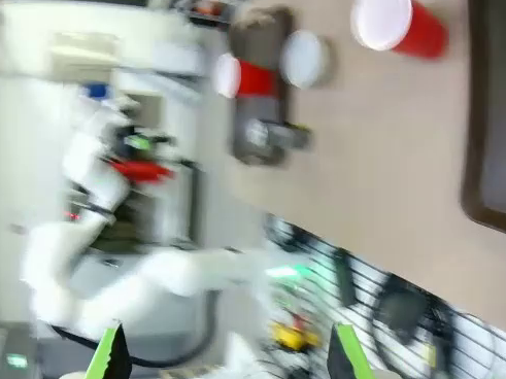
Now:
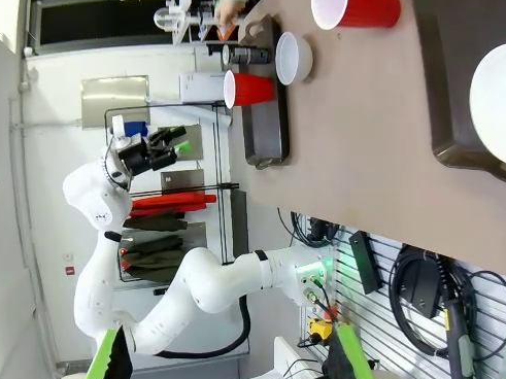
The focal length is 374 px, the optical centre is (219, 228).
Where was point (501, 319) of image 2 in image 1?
[479, 361]
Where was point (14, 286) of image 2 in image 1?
out of view
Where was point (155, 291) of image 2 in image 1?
[104, 262]
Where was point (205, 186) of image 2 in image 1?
[166, 161]
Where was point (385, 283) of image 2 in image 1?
[363, 304]
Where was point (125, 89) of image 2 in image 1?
[94, 47]
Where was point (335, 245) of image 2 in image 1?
[311, 254]
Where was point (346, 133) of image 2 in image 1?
[357, 153]
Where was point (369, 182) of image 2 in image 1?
[375, 210]
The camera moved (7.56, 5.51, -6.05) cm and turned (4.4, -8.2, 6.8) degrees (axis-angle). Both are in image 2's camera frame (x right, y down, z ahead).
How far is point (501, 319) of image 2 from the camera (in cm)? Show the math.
In image 1: (479, 361)
Lens distortion: too large to triangulate
Depth ≈ 47.1 cm
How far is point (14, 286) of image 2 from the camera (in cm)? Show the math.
In image 1: out of view, so can't triangulate
Depth ≈ 314.2 cm
